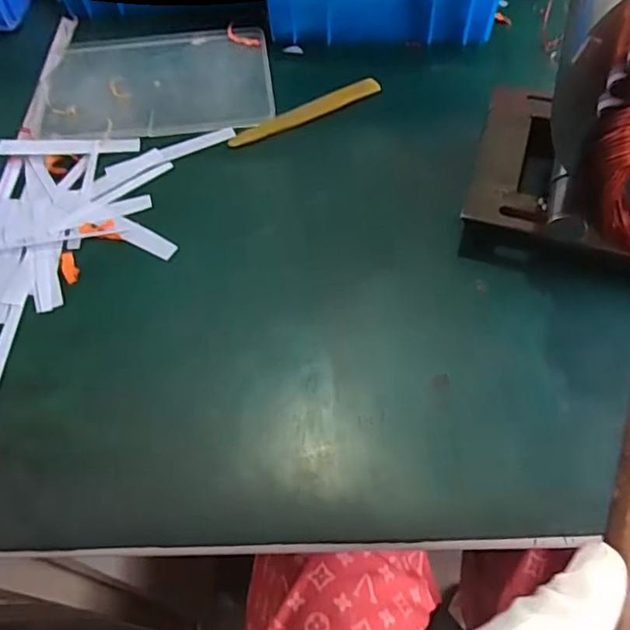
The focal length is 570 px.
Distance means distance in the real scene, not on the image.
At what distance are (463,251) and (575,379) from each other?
10.4 centimetres

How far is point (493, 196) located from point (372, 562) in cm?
31.1

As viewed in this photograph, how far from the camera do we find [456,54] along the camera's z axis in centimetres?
47.1

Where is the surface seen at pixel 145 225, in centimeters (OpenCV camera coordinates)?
(-11.4, -6.0, 38.2)

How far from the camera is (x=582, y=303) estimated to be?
0.33 metres

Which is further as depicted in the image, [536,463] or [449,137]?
[449,137]

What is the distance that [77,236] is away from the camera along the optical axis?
1.248 ft

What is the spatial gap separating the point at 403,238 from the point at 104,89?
0.27 metres

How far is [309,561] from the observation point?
462 millimetres

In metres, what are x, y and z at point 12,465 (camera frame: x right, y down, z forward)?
(-0.158, 0.079, 0.296)

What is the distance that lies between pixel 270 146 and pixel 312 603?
13.79 inches

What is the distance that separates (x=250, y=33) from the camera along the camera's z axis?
19.20 inches

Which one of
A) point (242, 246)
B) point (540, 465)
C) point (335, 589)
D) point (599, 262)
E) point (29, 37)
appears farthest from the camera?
point (29, 37)

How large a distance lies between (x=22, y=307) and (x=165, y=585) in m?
0.74

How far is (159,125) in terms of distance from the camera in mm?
433

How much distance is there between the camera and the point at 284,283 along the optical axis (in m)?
0.36

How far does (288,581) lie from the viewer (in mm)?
463

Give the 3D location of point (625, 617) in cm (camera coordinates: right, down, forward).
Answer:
(10.3, 10.0, 18.8)

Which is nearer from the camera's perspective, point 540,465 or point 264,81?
point 540,465

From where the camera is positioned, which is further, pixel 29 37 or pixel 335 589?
pixel 29 37

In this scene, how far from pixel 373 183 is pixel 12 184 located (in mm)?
256

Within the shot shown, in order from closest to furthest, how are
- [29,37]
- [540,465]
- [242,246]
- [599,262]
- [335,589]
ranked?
1. [540,465]
2. [599,262]
3. [242,246]
4. [335,589]
5. [29,37]

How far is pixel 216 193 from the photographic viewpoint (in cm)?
39.8
